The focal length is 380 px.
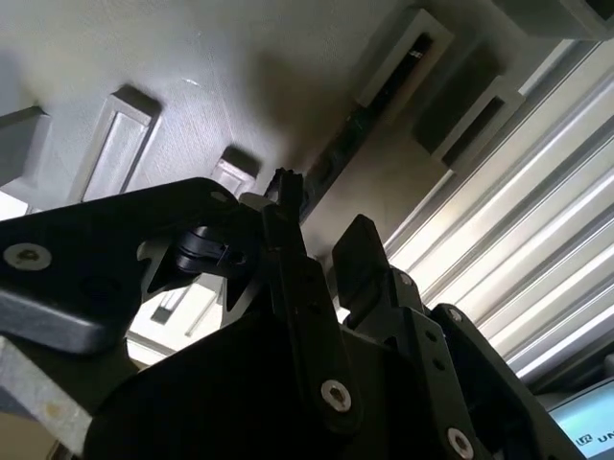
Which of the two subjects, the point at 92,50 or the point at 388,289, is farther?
the point at 92,50

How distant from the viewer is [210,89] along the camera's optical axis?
0.150 meters

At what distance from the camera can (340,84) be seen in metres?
0.151

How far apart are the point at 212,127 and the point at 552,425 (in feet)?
0.481

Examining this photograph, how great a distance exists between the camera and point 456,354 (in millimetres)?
99

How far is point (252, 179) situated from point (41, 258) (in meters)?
0.102

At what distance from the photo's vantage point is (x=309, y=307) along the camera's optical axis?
3.16 inches

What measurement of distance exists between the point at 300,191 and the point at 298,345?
0.074m

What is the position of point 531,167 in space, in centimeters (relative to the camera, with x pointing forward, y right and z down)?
(17.9, 10.7, -2.9)

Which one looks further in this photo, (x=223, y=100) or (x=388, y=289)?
(x=223, y=100)

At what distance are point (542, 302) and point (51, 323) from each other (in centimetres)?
24.3

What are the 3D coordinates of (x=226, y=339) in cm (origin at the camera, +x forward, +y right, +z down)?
(7.4, -1.5, 2.2)

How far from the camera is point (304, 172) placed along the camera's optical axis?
16.9 centimetres

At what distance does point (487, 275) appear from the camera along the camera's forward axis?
21.0cm

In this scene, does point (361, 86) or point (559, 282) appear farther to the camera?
point (559, 282)

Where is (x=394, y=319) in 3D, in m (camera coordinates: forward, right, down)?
(0.098, 0.023, 0.023)

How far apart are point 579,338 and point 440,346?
0.690 feet

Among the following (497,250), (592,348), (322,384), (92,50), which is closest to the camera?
(322,384)

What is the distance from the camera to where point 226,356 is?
0.232ft

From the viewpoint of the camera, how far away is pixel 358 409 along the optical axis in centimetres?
6.3

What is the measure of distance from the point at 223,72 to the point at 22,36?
0.074m

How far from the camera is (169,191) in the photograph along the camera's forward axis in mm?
100

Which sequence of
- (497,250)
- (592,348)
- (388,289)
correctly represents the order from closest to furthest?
(388,289) → (497,250) → (592,348)
